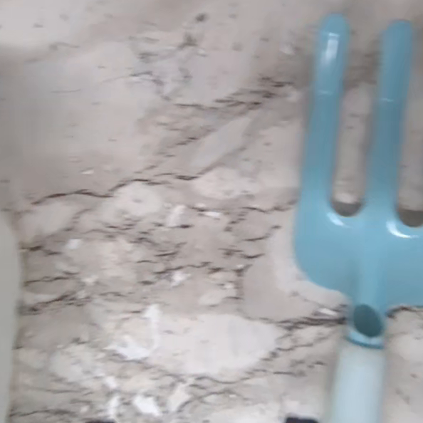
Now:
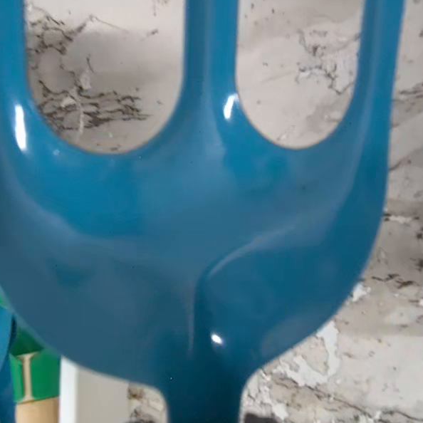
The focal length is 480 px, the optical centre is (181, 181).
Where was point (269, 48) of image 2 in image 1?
[104, 52]
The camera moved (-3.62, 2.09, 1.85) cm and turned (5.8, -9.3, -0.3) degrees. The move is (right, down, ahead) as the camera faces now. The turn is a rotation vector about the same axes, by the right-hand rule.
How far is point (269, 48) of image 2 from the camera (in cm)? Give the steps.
In image 1: (104, 52)
Lens distortion: small, but non-square pixels can throw off triangulation
Depth ≈ 20.4 cm
